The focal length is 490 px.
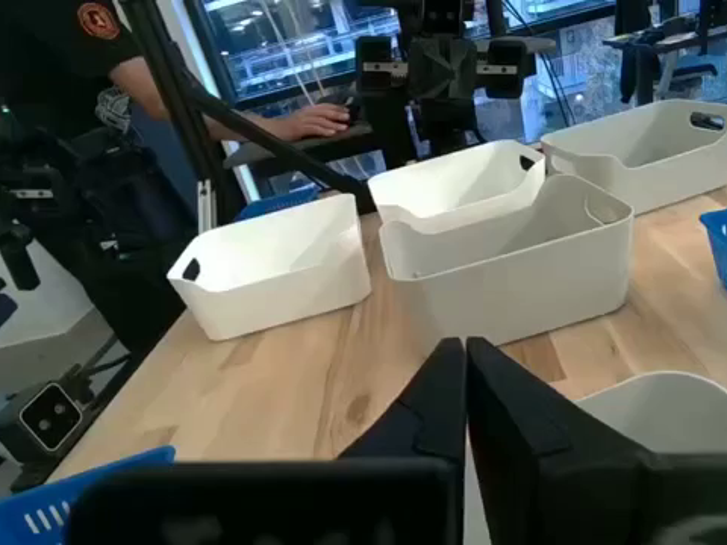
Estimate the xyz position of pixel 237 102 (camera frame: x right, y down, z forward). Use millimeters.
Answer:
(-915, -1251, 3722)

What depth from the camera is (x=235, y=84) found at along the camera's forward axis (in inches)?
144.41

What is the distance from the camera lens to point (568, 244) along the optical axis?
34.3 cm

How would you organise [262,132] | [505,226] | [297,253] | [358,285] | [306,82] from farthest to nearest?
1. [306,82]
2. [262,132]
3. [297,253]
4. [358,285]
5. [505,226]

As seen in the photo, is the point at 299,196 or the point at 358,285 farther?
the point at 299,196

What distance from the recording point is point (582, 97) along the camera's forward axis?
3278mm

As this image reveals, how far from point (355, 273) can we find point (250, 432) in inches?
7.29

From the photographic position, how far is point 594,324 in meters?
0.37

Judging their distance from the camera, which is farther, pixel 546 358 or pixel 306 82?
pixel 306 82

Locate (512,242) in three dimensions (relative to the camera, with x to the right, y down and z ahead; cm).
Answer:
(14.4, -2.8, 46.0)

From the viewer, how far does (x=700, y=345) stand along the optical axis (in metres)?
0.32

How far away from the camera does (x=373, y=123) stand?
108.9cm

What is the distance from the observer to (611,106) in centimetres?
325.3

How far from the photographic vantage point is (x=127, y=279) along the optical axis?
2.924 feet

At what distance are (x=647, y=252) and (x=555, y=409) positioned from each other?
446 millimetres

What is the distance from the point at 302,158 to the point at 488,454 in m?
0.70

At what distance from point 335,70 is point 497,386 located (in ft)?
12.28

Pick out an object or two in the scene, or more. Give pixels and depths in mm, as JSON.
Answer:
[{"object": "white bins", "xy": [274, 261], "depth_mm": 609}]
